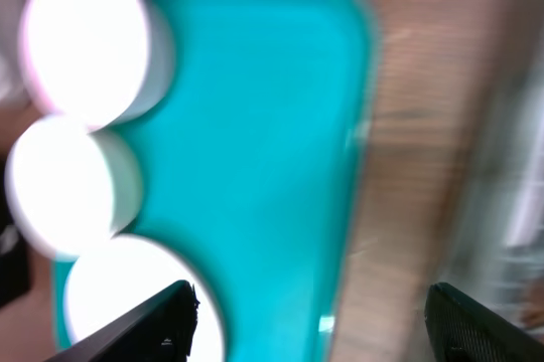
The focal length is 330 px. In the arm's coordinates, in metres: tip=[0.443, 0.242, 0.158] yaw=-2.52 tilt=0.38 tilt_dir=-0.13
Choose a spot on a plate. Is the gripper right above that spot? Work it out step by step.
Plate: pixel (122, 302)
Where the gripper would land: (371, 190)
Gap right in the picture ~ -0.253 m
Gap up in the picture ~ -0.135 m
Picture right, in the arm's axes = (cos(yaw), sin(yaw)) = (cos(-2.52), sin(-2.52)) = (-0.813, -0.582)
Picture up, in the arm's axes = (-sin(yaw), cos(yaw)) = (0.582, -0.813)
Move = gap right * picture right + gap up * picture up = -0.253 * (-0.813, -0.582) + (-0.135) * (0.582, -0.813) = (0.127, 0.257) m
New position = tip + move = (0.443, 0.242) + (0.127, 0.257) = (0.570, 0.499) m
Distance to move = sqrt(0.127**2 + 0.257**2) = 0.287 m
Lined up (within 0.02 m)? 0.287 >= 0.02, so no
